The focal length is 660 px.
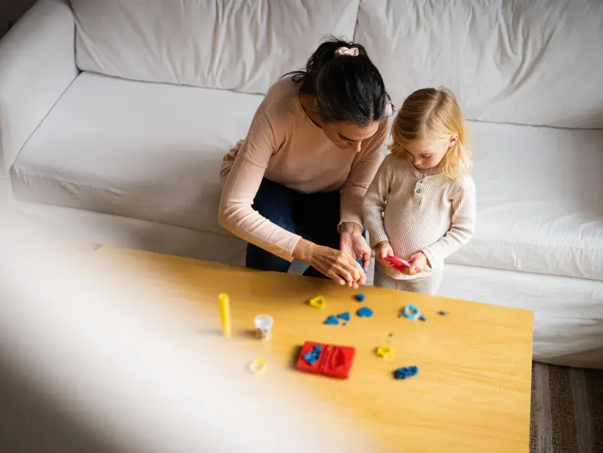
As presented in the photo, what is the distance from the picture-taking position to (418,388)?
45.0 inches

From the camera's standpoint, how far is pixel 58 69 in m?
2.04

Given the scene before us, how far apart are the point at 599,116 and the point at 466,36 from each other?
45cm

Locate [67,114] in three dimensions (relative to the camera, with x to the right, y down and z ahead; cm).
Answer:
(-69, -33, 198)

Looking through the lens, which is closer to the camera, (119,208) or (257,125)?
(257,125)

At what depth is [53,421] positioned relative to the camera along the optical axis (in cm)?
36

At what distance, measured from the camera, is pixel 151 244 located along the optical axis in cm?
183

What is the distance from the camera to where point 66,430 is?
0.35 metres

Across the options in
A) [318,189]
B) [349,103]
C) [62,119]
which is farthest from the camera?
[62,119]

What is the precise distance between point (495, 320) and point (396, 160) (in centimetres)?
39

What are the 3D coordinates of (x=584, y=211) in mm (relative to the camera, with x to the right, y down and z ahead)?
(716, -37, 1666)

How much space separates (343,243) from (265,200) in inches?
9.2

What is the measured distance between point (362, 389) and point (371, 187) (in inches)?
19.3

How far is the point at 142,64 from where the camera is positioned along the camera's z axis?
6.92ft

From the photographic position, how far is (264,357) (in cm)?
120

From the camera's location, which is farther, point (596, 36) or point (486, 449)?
point (596, 36)

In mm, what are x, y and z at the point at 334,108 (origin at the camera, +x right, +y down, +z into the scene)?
(61, -221, 1247)

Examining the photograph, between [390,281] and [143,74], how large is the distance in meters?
1.13

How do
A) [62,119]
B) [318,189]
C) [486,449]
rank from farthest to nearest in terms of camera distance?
[62,119] → [318,189] → [486,449]

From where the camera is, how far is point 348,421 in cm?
108

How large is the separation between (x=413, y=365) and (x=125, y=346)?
78 centimetres

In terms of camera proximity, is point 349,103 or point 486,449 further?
point 349,103

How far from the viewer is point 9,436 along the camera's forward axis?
0.53m
